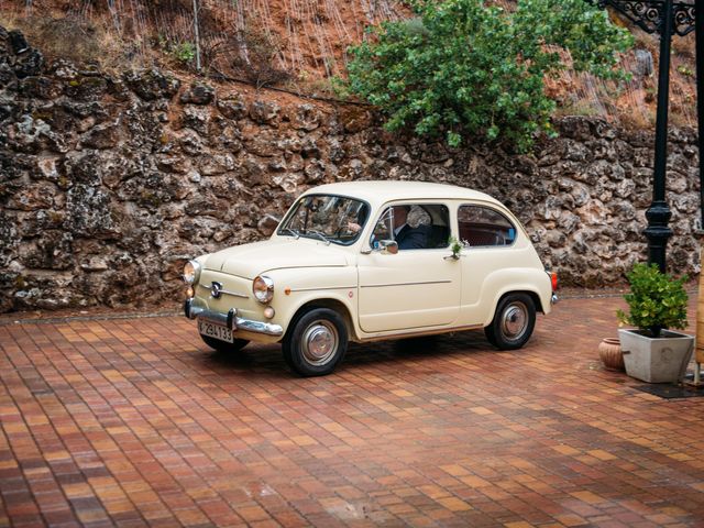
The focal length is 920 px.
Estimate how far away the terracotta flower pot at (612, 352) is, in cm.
874.2
